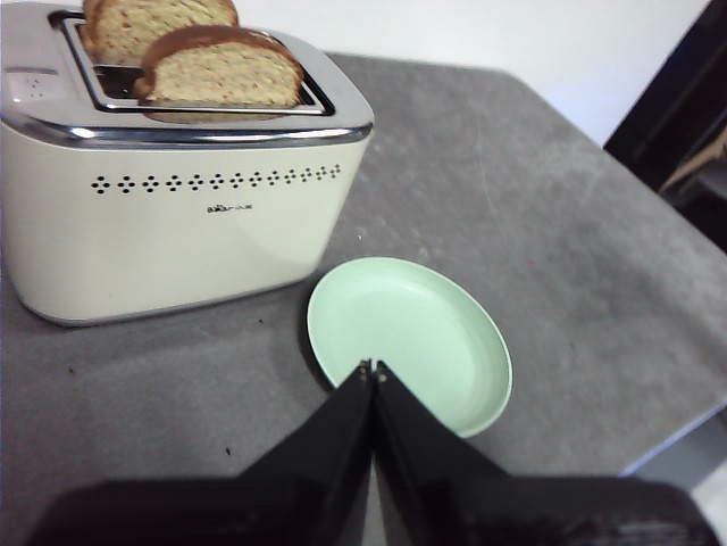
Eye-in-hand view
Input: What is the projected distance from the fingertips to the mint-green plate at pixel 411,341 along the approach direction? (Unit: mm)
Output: Approximately 323 millimeters.
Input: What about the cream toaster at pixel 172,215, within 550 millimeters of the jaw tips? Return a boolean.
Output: true
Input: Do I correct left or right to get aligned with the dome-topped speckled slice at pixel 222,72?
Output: I'd say left.
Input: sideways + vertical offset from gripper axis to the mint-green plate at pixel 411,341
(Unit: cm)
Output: It's 3.8 centimeters to the right and 16.1 centimeters down in the gripper's frame.
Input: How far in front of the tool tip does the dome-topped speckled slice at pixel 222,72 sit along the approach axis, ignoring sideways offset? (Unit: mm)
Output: 226 millimeters ahead.
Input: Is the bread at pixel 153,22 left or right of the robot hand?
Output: The answer is left.
